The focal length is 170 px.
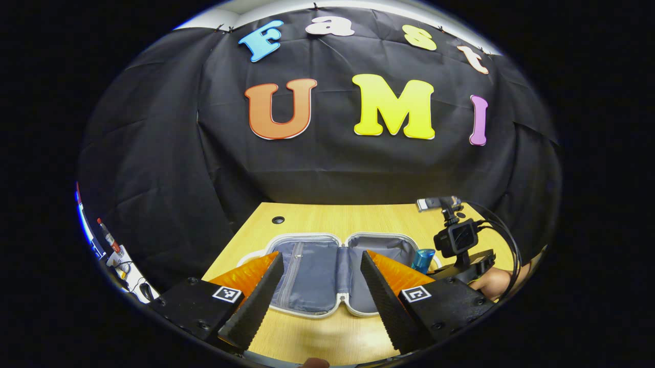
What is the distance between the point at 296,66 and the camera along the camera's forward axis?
1.558 ft

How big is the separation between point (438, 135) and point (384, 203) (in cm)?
42.4

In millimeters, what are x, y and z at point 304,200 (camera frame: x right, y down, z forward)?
(-98, 73, 704)

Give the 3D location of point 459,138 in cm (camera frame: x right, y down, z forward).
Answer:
(58.9, -23.9, 51.1)

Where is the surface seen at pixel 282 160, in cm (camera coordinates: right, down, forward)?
(-17.8, -11.8, 62.7)

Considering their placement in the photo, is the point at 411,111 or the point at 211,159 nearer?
the point at 411,111

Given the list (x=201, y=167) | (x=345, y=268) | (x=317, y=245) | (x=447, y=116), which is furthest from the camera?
(x=201, y=167)

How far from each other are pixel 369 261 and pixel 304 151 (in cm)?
55.1

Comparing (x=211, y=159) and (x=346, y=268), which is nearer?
(x=346, y=268)

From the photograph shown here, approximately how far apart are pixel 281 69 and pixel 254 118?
0.881 ft

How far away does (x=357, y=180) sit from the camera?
2.114ft

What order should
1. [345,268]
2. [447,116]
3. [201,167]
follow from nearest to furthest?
1. [345,268]
2. [447,116]
3. [201,167]

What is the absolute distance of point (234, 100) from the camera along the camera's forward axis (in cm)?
52.9

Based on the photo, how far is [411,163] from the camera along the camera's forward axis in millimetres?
590

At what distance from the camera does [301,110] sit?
549 mm

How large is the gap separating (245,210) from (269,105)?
0.57m

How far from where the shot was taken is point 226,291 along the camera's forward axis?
0.06m

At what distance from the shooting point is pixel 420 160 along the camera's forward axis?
57.9 centimetres

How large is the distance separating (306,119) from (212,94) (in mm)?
478

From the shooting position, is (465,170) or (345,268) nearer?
(345,268)

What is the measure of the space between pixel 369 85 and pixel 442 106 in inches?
12.92

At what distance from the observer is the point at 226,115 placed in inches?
21.32

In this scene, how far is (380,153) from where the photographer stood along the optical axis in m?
0.59
